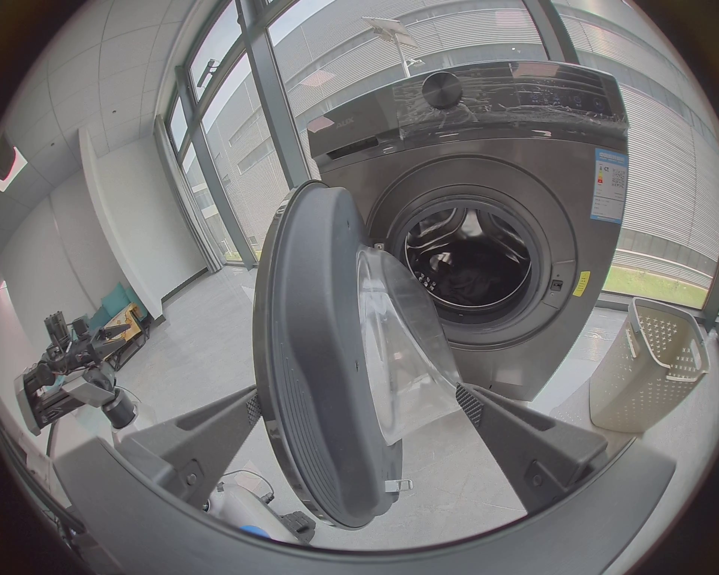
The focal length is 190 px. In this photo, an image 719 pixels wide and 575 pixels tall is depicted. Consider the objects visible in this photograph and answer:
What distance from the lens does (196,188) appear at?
218.8cm

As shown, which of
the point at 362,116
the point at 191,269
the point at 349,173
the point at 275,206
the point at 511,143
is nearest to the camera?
the point at 511,143

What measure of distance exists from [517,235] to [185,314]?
2.807 m

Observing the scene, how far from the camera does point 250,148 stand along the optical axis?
1.323 metres

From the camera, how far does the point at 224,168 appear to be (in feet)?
5.500

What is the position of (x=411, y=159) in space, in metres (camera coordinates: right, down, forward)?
(0.089, -0.217, 0.289)

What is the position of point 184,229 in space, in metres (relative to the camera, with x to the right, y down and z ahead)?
(-2.916, -0.958, 2.497)

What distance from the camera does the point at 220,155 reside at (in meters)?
1.588

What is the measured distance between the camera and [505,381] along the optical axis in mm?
460

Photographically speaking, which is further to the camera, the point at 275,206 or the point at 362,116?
the point at 275,206

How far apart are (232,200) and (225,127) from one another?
83.3cm

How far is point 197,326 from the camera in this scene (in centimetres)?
148.6

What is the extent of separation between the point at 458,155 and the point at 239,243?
2581 mm

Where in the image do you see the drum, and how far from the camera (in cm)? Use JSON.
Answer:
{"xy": [516, 224], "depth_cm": 26.0}

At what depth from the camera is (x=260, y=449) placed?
1.813 feet

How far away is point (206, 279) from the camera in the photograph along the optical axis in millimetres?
2747

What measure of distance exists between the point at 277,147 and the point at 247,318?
48.35 inches

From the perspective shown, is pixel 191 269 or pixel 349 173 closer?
pixel 349 173
